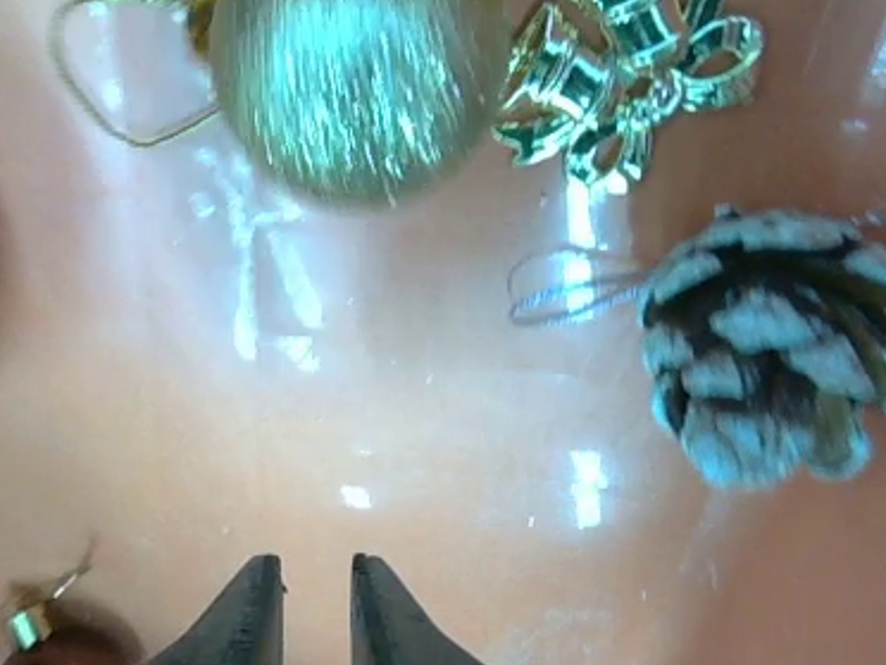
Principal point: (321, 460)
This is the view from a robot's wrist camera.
(1) Tell me where the pinecone ornament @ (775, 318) is, measured from the fingertips: x, y, z in m, camera axes x right, y down, z forward.
Solution: [0.062, -0.038, -0.027]
(2) Relative to the point where the closed fingertips meet, find the position of the gold bauble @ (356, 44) along the camera axes x right, y down, z forward. Give the answer in m.
Solution: [0.006, -0.068, -0.040]
